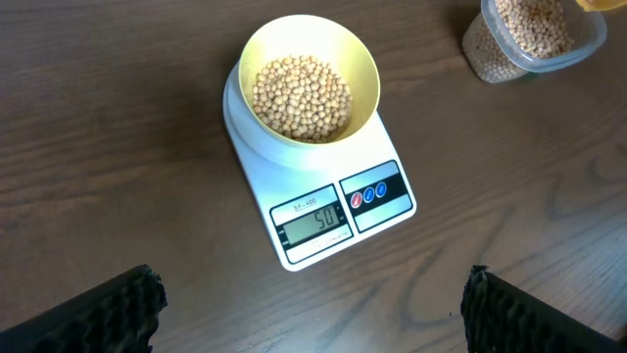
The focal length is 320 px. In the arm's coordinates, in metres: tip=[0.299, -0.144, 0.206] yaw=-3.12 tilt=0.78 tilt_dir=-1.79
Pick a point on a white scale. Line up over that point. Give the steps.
White scale: pixel (334, 196)
Going straight down, the gripper lands at: (261, 278)
Error right in the picture: about 0.064 m
Error up in the picture: about 0.076 m
Picture right, in the arm's axes = (cos(yaw), sin(yaw)) = (cos(-3.12), sin(-3.12)) = (-1.000, -0.022)
Picture up, in the arm's axes = (-sin(yaw), cos(yaw)) = (0.022, -1.000)
Move = error right * picture right + error up * picture up = 0.064 * (-1.000, -0.022) + 0.076 * (0.022, -1.000) = (-0.062, -0.077) m
Goal = tip + move = (0.299, -0.144) + (-0.062, -0.077) = (0.237, -0.221) m
Distance to move = sqrt((-0.062)^2 + (-0.077)^2) = 0.099 m
Lined up before moving (within 0.02 m)? 0.099 >= 0.02, so no
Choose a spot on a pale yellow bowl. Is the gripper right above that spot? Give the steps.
Pale yellow bowl: pixel (299, 34)
Going straight down, the gripper lands at: (261, 278)
Error right in the picture: about 0.017 m
Error up in the picture: about 0.211 m
Picture right, in the arm's axes = (cos(yaw), sin(yaw)) = (cos(-3.12), sin(-3.12)) = (-1.000, -0.022)
Picture up, in the arm's axes = (-sin(yaw), cos(yaw)) = (0.022, -1.000)
Move = error right * picture right + error up * picture up = 0.017 * (-1.000, -0.022) + 0.211 * (0.022, -1.000) = (-0.012, -0.211) m
Goal = tip + move = (0.299, -0.144) + (-0.012, -0.211) = (0.287, -0.355) m
Distance to move = sqrt((-0.012)^2 + (-0.211)^2) = 0.211 m
Lined up (within 0.02 m)? 0.211 >= 0.02, so no
